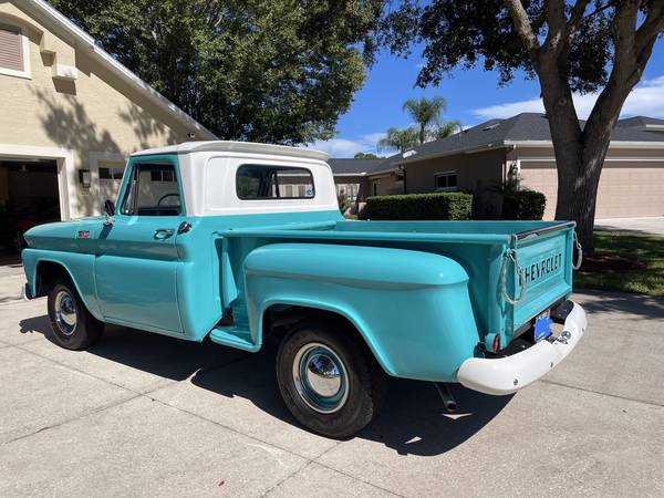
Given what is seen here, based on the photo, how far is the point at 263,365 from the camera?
4.99 meters

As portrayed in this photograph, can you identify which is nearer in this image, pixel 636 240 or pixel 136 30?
pixel 636 240

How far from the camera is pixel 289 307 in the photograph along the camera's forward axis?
3.67 meters

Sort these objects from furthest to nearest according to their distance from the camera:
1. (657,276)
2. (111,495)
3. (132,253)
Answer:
(657,276) > (132,253) > (111,495)

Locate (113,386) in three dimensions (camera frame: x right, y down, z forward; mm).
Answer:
(-1920, 1210, 4539)

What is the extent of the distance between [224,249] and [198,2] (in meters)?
14.6

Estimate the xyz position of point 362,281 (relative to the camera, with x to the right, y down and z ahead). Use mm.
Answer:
(181, 194, 3070)

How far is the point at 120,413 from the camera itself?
3988mm

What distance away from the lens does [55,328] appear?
5.68 metres

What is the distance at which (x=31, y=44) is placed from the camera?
11.3 meters

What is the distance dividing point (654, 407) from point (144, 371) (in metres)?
4.34

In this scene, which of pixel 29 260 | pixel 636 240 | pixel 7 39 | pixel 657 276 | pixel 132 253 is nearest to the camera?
pixel 132 253

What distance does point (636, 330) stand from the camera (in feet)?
18.9

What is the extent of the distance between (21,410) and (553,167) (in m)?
19.1

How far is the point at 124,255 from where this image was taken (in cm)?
453

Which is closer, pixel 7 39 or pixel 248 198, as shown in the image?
pixel 248 198

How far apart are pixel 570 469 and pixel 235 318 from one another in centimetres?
255

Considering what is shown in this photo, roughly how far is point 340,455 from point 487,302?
4.42ft

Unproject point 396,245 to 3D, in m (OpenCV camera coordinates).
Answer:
(0.41, -0.02, 3.28)

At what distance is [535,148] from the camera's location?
18.9 metres

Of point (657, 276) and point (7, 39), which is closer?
point (657, 276)

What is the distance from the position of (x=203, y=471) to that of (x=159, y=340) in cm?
308

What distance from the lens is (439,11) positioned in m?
12.6
